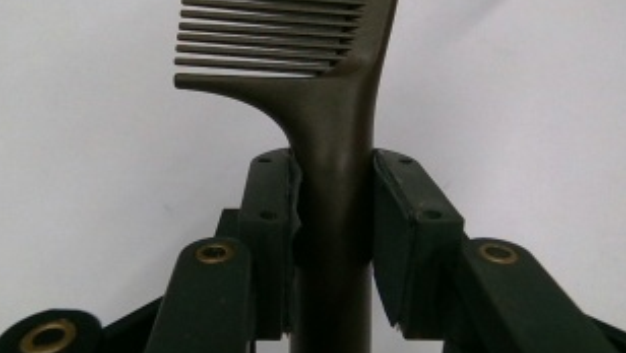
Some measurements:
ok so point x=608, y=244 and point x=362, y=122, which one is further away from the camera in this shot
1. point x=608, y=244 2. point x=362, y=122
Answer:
1. point x=608, y=244
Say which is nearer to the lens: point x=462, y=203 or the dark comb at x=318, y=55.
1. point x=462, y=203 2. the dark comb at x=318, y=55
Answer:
2. the dark comb at x=318, y=55
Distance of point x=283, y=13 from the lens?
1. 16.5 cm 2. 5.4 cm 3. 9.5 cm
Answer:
3. 9.5 cm
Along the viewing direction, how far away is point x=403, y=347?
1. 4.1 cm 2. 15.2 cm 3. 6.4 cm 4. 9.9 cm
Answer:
2. 15.2 cm
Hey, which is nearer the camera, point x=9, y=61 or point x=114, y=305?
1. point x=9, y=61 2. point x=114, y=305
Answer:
2. point x=114, y=305
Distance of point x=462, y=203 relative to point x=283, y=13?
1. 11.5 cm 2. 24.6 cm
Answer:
1. 11.5 cm
